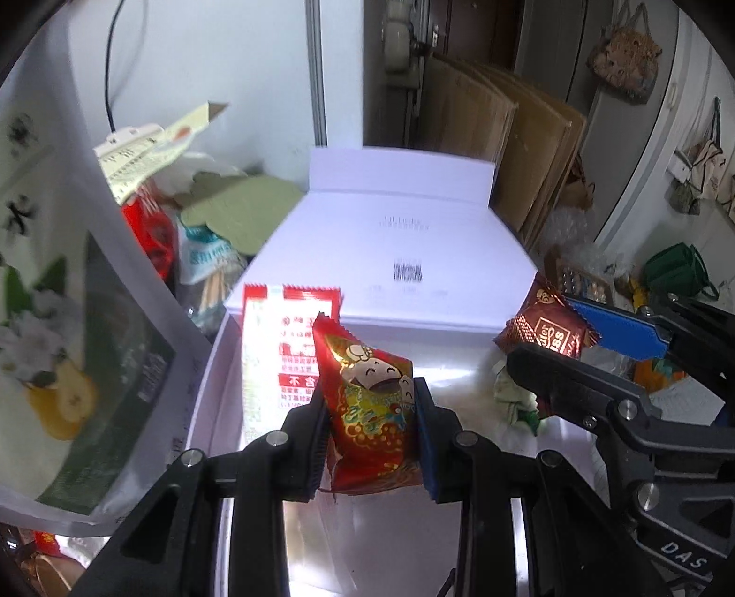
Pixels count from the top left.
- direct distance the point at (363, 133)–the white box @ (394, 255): 17.6 centimetres
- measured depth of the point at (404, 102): 79.4 centimetres
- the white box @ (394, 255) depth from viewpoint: 20.7 centimetres
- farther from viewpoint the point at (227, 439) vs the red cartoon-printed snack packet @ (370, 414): the point at (227, 439)
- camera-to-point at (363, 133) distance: 28.7 centimetres
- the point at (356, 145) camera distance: 29.9 centimetres
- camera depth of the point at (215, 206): 23.6 centimetres
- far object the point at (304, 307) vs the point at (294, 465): the point at (304, 307)
